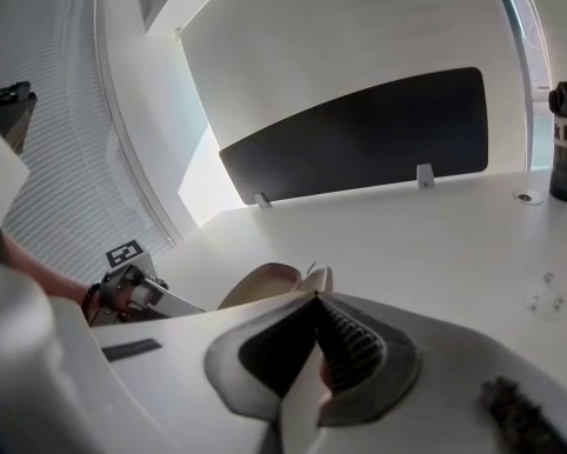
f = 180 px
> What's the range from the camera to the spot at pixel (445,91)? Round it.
Around 19 centimetres
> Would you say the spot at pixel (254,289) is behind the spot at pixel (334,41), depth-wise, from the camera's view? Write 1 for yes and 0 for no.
0
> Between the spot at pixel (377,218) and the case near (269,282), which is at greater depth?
The spot at pixel (377,218)
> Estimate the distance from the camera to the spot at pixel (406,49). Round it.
Around 27 centimetres
